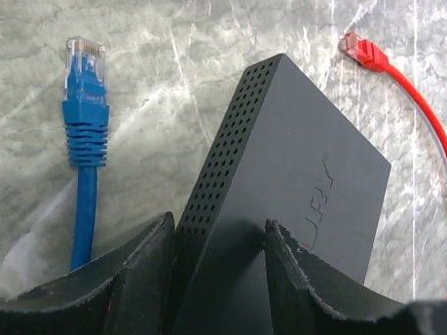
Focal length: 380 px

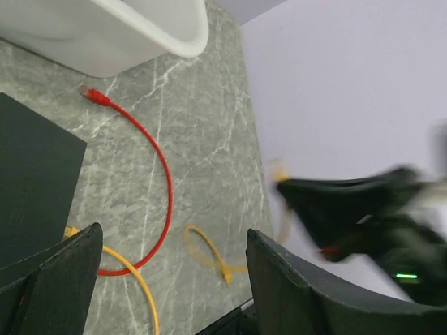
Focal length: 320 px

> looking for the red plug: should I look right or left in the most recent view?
Left.
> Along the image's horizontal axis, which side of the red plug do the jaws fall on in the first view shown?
Left.
